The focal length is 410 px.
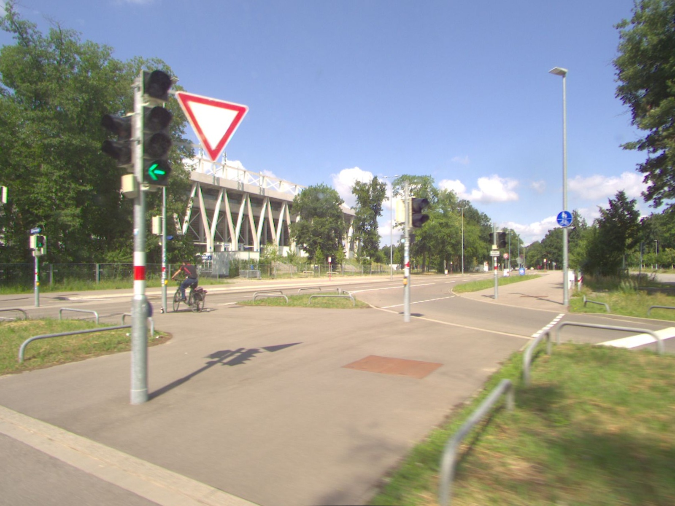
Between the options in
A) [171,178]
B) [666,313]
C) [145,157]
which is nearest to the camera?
[145,157]

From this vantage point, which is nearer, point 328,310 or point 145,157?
point 145,157

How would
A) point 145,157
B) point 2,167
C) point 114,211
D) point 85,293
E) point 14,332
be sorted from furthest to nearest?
point 114,211 > point 2,167 > point 85,293 > point 14,332 > point 145,157

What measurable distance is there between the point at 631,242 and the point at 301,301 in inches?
979

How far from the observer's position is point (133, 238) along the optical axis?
4237 cm

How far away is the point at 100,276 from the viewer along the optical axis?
38507 millimetres

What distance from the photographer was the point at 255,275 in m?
60.6

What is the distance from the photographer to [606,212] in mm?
29412

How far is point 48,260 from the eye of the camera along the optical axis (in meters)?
36.9

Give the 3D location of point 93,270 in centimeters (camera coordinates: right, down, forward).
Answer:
(-2188, 152, 3824)

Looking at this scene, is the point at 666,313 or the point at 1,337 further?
the point at 666,313

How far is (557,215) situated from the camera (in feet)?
49.5

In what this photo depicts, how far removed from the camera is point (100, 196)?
136ft

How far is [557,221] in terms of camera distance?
1550 cm

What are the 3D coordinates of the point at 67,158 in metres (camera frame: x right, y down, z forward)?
(-22.49, -7.56, 35.76)

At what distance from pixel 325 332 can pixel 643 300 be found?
12332 millimetres

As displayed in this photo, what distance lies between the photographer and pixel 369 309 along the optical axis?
14205 mm

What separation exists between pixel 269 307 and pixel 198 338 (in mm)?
7267

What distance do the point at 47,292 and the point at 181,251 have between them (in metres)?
16.7

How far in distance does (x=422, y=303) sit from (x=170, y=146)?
45.9 ft

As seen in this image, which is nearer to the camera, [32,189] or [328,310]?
[328,310]

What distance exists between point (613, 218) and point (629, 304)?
18500mm

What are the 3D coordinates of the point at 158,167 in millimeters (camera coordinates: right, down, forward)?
(-1896, -877, 4519)
